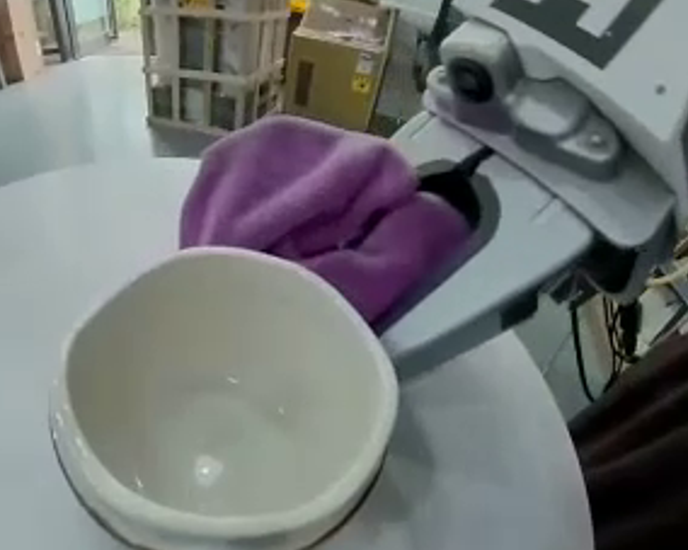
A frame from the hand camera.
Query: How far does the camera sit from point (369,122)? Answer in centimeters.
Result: Around 227.9 cm.
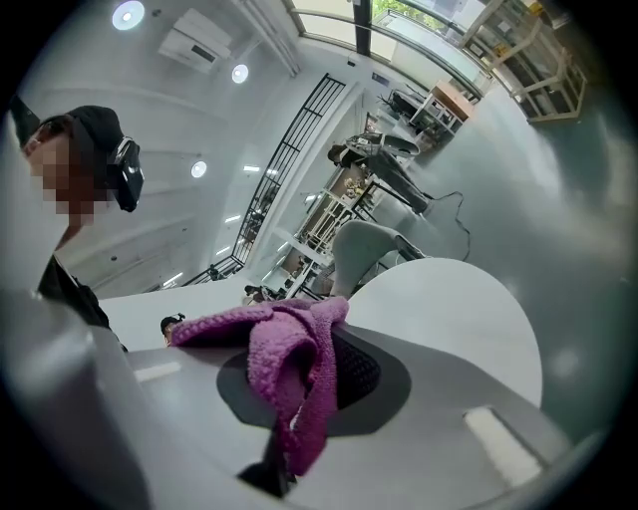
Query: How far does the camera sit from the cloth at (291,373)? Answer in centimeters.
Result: Around 6.8 cm.
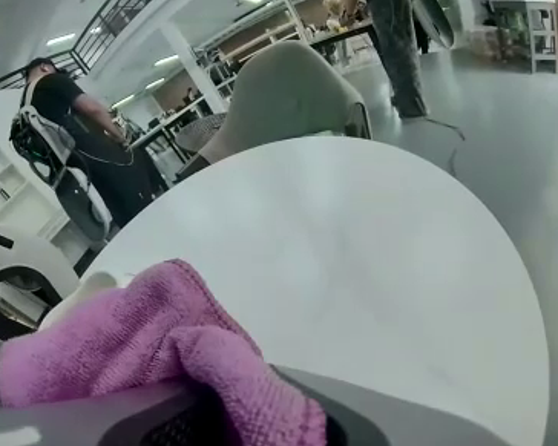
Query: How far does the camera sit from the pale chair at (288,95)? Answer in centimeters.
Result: Around 64.8 cm.
